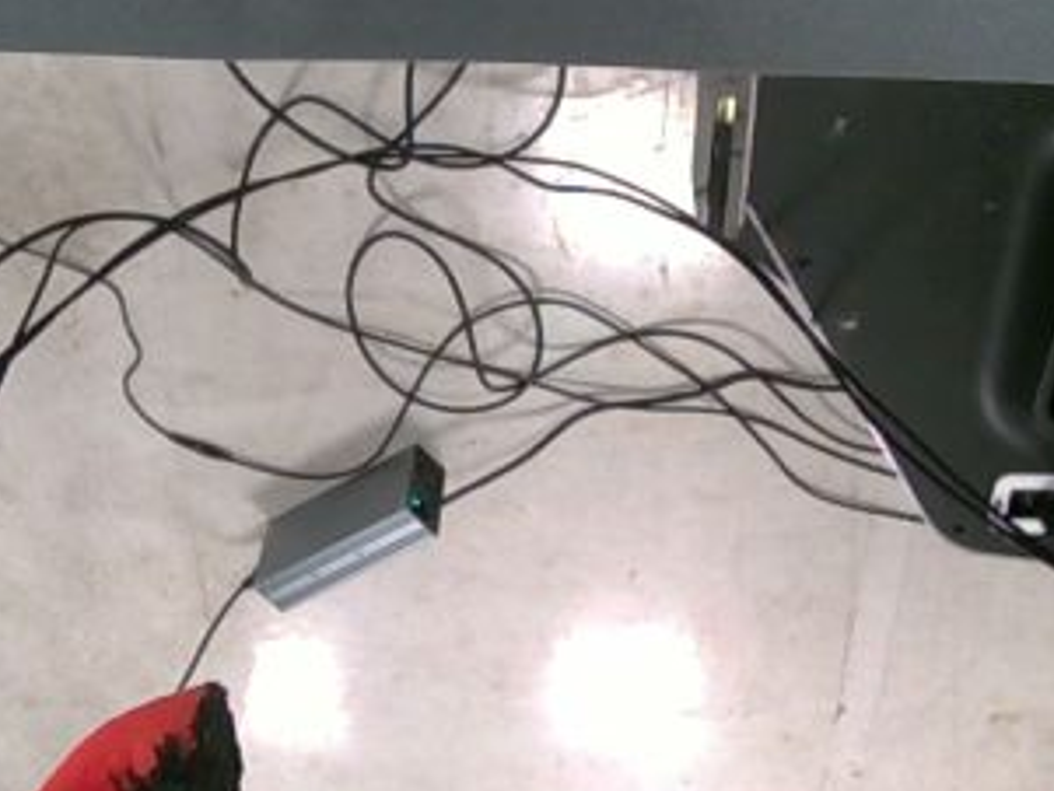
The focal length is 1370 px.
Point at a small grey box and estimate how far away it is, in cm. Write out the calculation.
Location: (379, 512)
Edge pixels: (252, 575), (443, 480)
Size in pixels = √((443 - 252)² + (575 - 480)²) = 213 px
Actual size ≈ 22.1 cm
Distance = focal length × actual size / size in pixels = 1370 × 22.1 / 213 = 142.1 cm
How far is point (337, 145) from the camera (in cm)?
118.9
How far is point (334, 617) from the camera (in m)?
1.580
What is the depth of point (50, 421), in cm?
140.1
